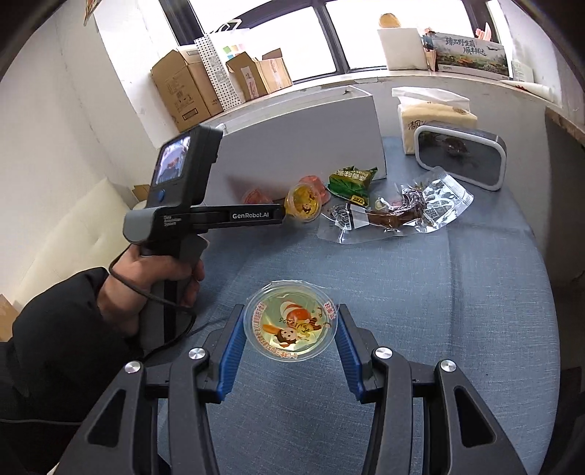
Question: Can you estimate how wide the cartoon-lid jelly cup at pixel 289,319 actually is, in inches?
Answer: 1.8

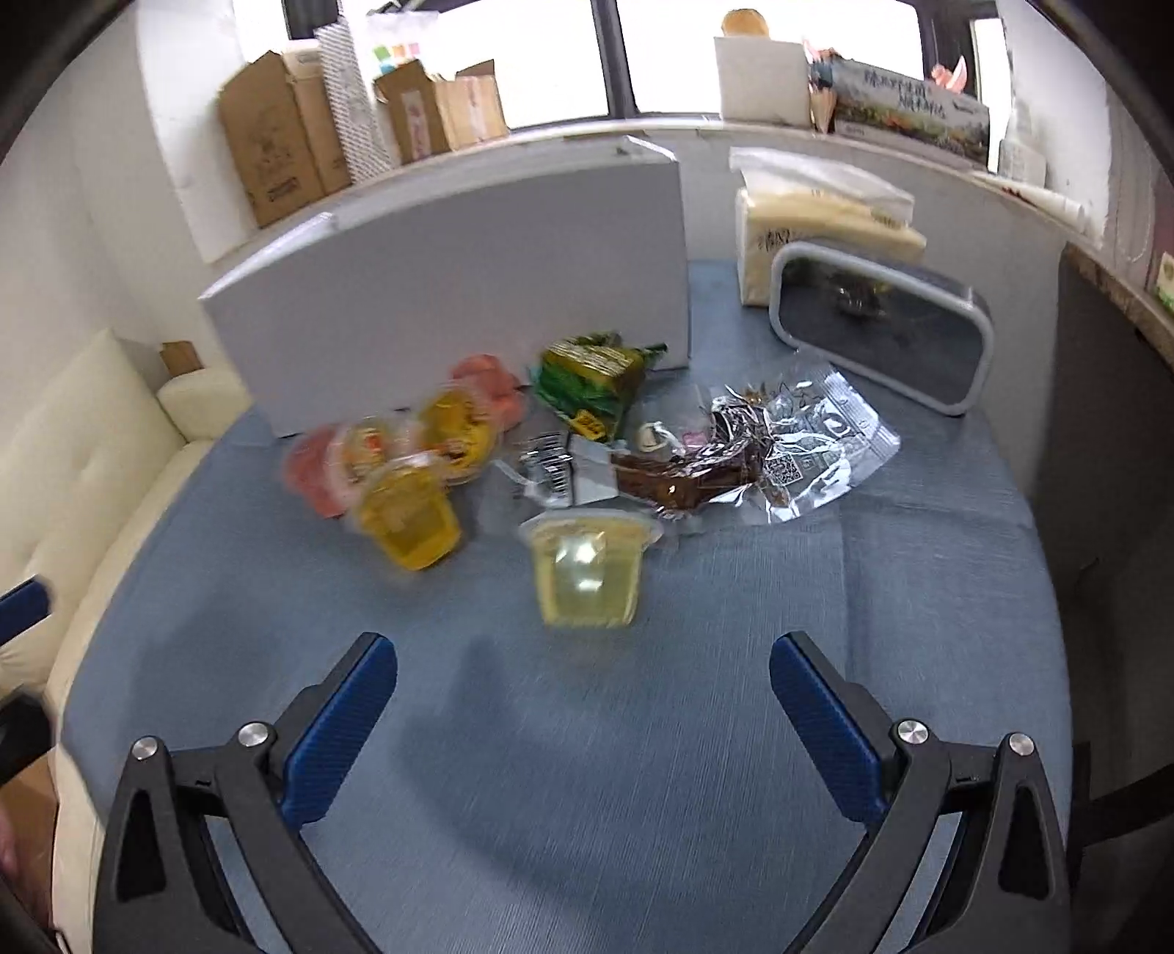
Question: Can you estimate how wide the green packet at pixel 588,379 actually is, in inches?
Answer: 1.9

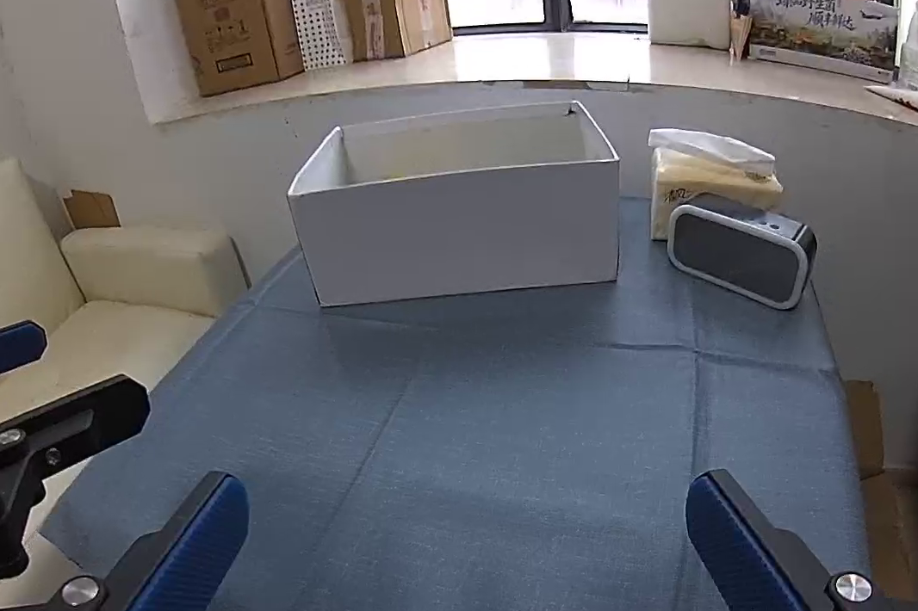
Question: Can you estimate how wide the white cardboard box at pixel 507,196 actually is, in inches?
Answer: 11.1

